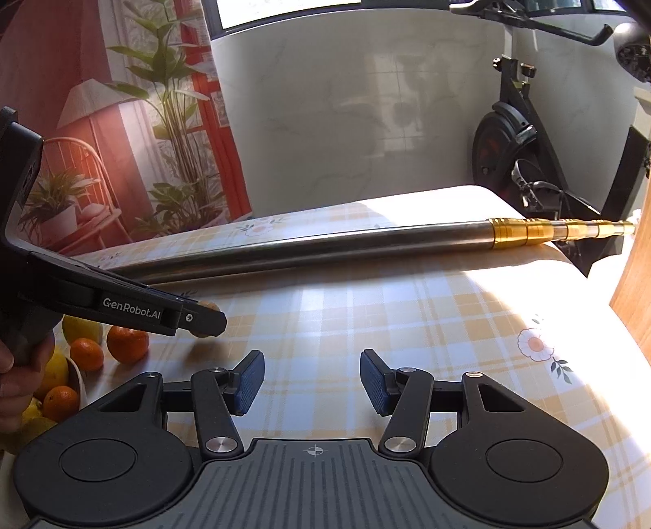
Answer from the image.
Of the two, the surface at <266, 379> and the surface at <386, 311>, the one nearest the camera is the surface at <266, 379>.
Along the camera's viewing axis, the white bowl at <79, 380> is 7 inches out.
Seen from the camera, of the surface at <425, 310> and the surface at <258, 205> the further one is the surface at <258, 205>.
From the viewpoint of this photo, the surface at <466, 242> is 10 inches away.
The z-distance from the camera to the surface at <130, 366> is 9 inches.
